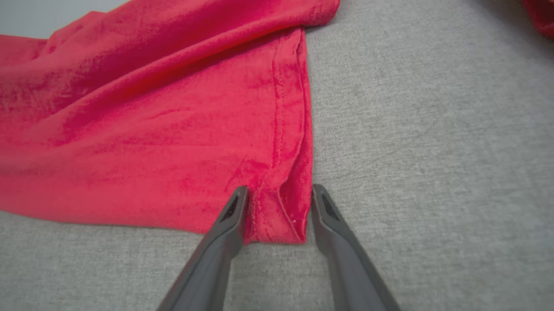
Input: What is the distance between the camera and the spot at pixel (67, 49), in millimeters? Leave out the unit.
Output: 153
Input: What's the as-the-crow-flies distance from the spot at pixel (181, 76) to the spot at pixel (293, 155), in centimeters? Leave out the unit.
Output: 10.7
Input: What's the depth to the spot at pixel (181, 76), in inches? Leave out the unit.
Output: 6.1
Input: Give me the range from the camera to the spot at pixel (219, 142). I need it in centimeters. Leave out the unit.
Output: 12.7
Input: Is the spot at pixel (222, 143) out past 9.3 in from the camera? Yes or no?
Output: no
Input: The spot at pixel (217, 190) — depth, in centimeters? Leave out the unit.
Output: 11.1
